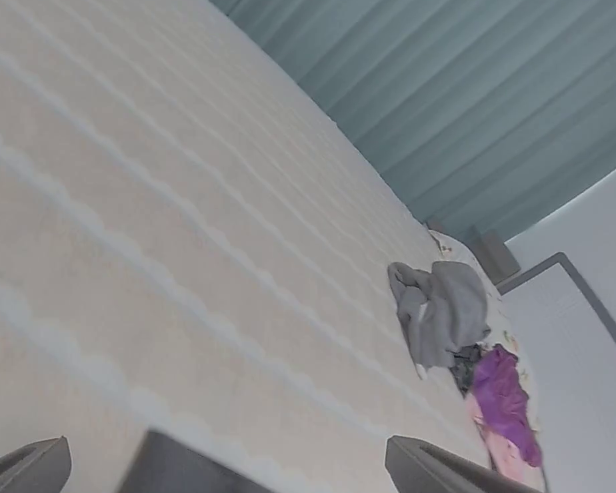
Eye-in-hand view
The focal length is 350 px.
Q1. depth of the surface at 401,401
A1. 37.8 centimetres.

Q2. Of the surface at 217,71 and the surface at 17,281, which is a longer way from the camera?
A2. The surface at 217,71.

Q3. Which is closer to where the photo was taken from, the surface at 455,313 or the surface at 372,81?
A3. The surface at 455,313.

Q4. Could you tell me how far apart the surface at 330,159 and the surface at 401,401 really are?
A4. 54.2 centimetres.

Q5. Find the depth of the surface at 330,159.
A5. 77.3 centimetres.

